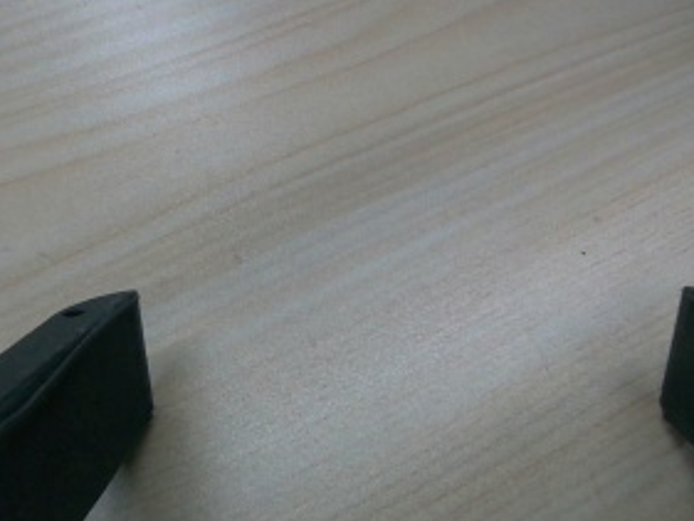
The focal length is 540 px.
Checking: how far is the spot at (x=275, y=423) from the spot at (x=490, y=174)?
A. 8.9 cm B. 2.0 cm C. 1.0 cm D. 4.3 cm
A.
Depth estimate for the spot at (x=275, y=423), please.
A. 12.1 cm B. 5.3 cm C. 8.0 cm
A.
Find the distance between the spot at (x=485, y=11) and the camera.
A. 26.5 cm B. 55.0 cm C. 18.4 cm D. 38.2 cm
C.
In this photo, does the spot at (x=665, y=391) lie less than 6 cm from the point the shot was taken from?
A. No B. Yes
A.
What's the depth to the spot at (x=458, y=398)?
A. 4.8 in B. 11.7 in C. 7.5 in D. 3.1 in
A.
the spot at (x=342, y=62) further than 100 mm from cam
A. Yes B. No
A.
